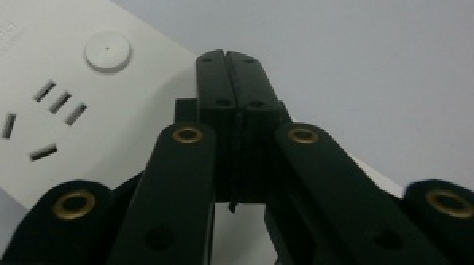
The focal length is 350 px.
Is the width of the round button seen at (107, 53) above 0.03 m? no
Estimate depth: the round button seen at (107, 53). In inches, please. Approximately 4.4 in.
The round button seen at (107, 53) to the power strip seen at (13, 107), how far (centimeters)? roughly 3.3 cm
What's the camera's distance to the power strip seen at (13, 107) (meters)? I'd estimate 0.104 m.
